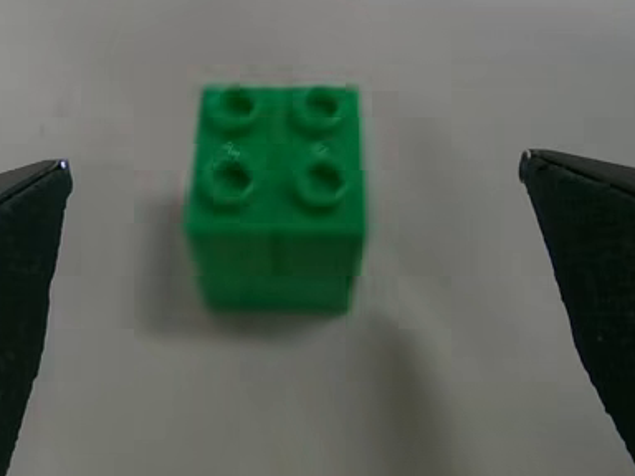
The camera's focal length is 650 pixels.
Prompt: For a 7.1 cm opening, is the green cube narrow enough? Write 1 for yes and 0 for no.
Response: 1

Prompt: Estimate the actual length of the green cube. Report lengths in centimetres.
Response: 4.7 cm.

